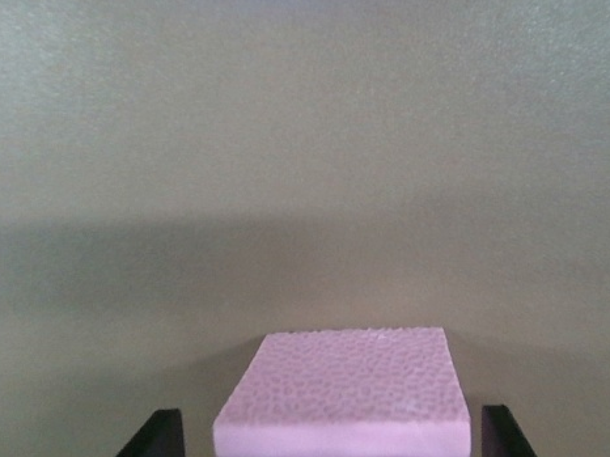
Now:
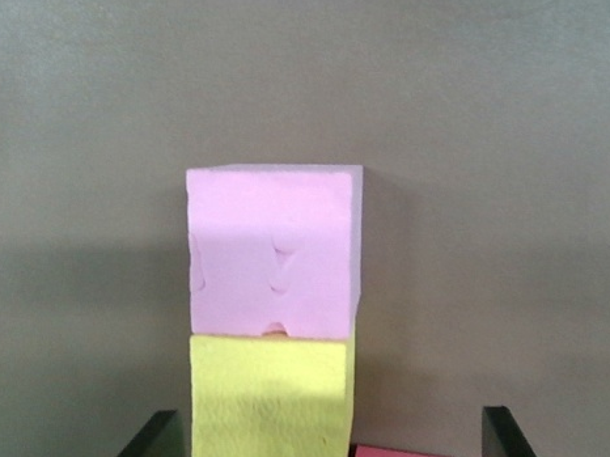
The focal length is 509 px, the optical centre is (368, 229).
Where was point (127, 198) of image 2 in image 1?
[124, 381]
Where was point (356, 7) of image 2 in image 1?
[427, 118]
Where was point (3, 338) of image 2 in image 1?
out of view
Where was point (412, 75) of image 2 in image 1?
[509, 206]
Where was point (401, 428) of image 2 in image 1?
out of view
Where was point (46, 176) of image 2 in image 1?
[12, 357]
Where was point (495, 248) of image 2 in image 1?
out of view
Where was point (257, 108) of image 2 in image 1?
[294, 259]
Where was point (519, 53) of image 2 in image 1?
out of view
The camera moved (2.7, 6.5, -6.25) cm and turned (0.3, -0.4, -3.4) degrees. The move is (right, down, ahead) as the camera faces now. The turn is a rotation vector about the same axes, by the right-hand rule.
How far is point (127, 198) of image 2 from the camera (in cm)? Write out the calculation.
Match in image 1: (124, 381)
Lens distortion: small
With the camera's turn undone = (124, 381) rotated by (-0.3, 0.4, 3.4) degrees = (119, 369)
Shift in y = 369 - 198 = 171 px
Pixels from centre = 369 - 229 = 140 px
Depth = (focal length · move down - pixels from centre · move ahead) / shift = (509 · 6.5 - 140 · (-6.25)) / 171 = (3308.5 - (-875)) / 171 = 4183.5 / 171 = 24.5 cm
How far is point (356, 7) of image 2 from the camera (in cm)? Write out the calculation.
Match in image 1: (427, 118)
Lens distortion: small
With the camera's turn undone = (427, 118) rotated by (-0.3, 0.4, 3.4) degrees = (437, 124)
Shift in y = 124 - 7 = 117 px
Pixels from centre = 124 - 229 = -105 px
Depth = (focal length · move down - pixels from centre · move ahead) / shift = (509 · 6.5 - (-105) · (-6.25)) / 117 = (3308.5 - 656.25) / 117 = 2652.25 / 117 = 22.7 cm
